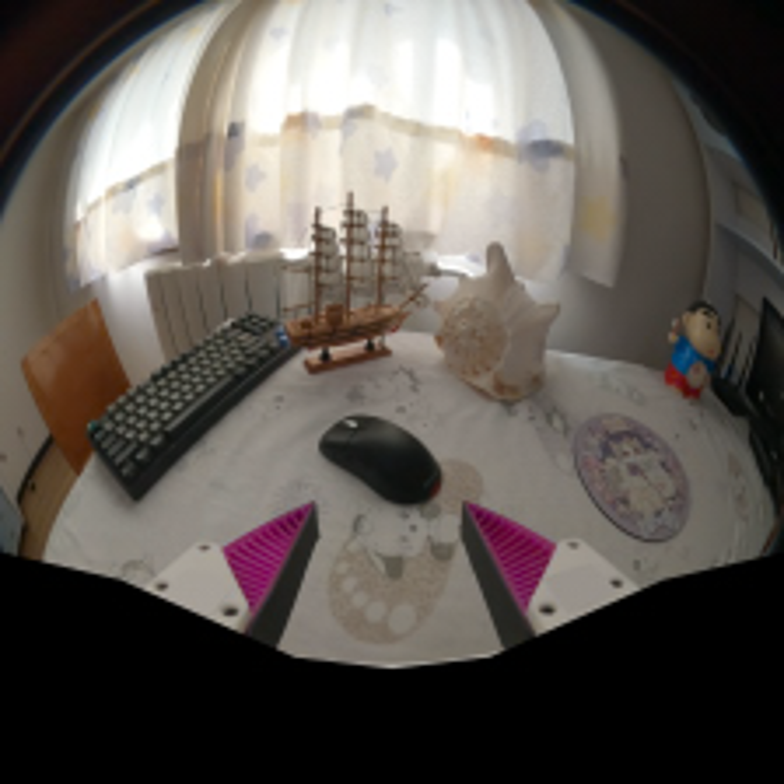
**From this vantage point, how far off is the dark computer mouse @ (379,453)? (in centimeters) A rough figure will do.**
27 cm.

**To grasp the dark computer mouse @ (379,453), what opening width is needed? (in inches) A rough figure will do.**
About 2 in.

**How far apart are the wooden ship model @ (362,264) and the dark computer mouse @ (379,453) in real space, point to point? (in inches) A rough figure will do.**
They're about 10 in apart.

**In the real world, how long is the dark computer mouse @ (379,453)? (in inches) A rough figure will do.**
I make the dark computer mouse @ (379,453) about 5 in.

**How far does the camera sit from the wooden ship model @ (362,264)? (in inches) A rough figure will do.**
The camera is 15 in from the wooden ship model @ (362,264).

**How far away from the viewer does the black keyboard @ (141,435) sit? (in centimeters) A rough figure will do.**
Its depth is about 24 cm.

